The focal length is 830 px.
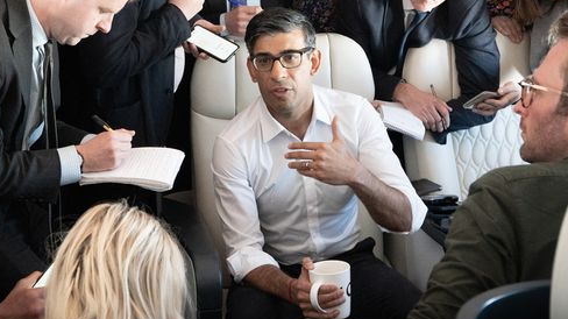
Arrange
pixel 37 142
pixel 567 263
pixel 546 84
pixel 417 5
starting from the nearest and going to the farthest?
pixel 567 263
pixel 546 84
pixel 37 142
pixel 417 5

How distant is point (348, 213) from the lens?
2.69m

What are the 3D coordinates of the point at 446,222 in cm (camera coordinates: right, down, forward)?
(53, 21, 273)

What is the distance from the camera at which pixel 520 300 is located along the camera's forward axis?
49.7 inches

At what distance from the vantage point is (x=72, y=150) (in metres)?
2.35

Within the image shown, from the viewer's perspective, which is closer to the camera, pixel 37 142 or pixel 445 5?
pixel 37 142

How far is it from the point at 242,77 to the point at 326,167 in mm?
622

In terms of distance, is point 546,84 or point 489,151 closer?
point 546,84

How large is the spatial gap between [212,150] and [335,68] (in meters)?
0.53

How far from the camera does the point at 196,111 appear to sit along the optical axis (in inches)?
113

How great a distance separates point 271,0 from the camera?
10.8 feet

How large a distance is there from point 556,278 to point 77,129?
1930 mm

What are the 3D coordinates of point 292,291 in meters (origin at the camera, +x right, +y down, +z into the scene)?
(0.02, 0.36, 2.29)

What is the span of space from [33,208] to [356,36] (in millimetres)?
1392

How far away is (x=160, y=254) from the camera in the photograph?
1.41 meters

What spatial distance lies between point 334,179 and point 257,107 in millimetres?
435

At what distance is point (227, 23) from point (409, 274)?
1.12 metres

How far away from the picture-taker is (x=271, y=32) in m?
2.57

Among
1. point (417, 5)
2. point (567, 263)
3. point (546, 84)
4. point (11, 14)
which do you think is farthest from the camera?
point (417, 5)

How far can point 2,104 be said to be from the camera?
2241 millimetres

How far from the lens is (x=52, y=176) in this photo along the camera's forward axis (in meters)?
2.28

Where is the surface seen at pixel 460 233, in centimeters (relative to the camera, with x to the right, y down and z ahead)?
(33, 14, 157)

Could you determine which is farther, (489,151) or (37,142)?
(489,151)
